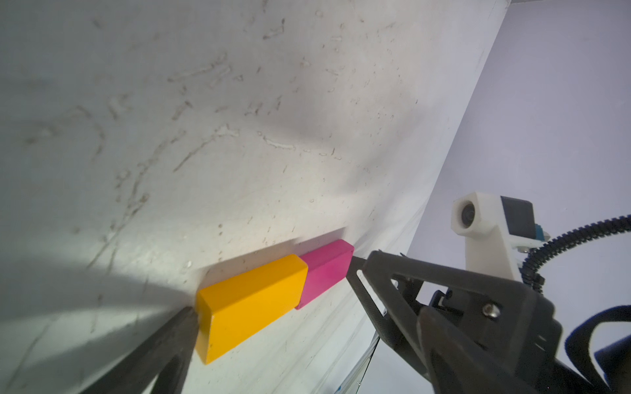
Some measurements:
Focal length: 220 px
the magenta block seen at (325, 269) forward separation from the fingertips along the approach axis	0.053m
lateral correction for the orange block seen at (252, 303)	0.027m left
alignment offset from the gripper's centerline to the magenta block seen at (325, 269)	0.011m right; 0.025m down
